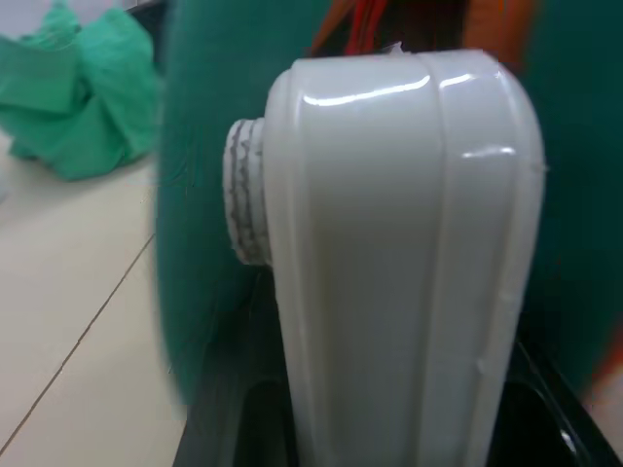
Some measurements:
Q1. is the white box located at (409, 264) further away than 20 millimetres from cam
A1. yes

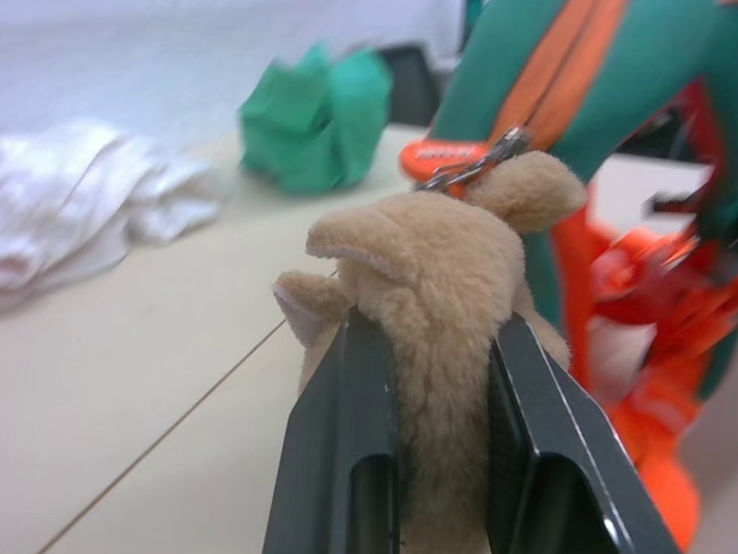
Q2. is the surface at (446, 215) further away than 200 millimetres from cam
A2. no

